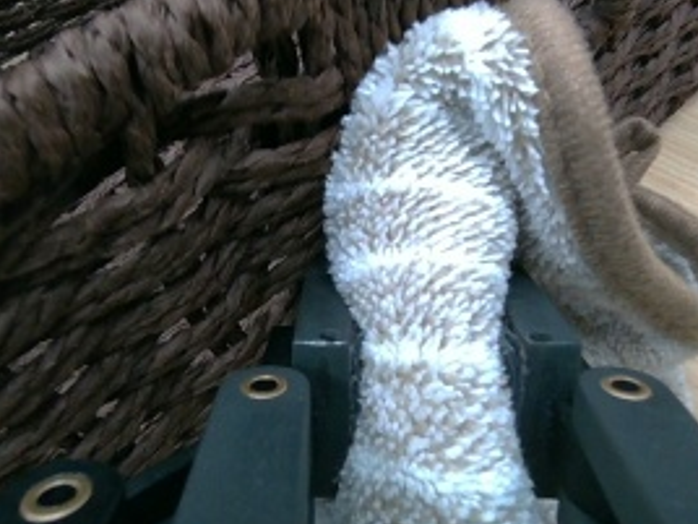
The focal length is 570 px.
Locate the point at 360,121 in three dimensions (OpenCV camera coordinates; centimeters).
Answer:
(0.2, -2.2, 8.8)

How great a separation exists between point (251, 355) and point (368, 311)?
3.1 centimetres

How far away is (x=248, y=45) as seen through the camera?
0.283 feet

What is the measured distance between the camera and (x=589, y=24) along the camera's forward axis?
0.14 m

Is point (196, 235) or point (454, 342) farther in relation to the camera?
point (196, 235)

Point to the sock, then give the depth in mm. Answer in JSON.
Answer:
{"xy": [436, 272], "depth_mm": 83}

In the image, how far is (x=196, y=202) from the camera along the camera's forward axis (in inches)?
3.89

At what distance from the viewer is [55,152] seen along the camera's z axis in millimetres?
78

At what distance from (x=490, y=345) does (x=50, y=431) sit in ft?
0.26

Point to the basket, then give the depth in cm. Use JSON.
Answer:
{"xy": [71, 183], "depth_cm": 8.4}

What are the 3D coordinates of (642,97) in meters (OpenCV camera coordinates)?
(0.096, -0.054, 0.182)

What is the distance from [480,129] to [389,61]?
1.7cm

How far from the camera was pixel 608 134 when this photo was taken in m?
0.08

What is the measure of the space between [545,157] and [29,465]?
103mm

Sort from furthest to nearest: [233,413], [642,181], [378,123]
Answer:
[642,181], [378,123], [233,413]

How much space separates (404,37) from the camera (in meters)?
0.09

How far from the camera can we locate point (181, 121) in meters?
0.09

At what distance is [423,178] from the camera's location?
0.09 m

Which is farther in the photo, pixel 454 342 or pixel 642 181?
pixel 642 181
